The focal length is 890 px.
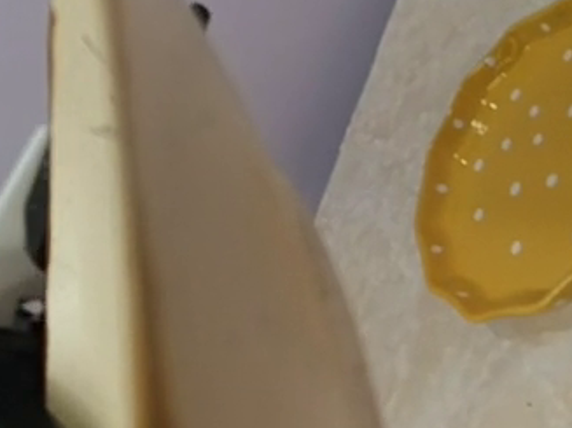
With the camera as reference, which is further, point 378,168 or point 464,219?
point 378,168

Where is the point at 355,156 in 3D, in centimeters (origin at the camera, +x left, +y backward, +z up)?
(-5.7, -72.1, 4.7)

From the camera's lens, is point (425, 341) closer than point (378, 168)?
Yes

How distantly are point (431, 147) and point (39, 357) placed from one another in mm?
381

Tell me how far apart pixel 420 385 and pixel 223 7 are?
38.0 cm

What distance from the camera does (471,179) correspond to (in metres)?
0.55

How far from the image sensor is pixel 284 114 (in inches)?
30.78

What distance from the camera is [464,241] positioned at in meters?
0.53

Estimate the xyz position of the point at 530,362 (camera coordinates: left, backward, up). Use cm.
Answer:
(-12.8, -45.6, -7.9)

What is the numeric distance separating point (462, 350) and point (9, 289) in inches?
12.67

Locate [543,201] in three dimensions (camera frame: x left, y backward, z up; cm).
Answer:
(-14.1, -47.8, 0.6)

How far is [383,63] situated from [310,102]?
84mm

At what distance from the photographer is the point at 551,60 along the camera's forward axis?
1.681ft

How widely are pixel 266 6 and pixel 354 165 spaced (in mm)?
168

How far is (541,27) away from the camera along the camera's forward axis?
0.52 m

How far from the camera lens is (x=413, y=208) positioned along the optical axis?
2.020 ft

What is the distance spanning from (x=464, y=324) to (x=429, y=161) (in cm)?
11.3

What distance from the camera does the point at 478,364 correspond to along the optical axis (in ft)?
1.62

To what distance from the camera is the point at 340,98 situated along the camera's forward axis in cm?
80.4

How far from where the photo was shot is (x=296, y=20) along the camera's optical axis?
0.78 metres
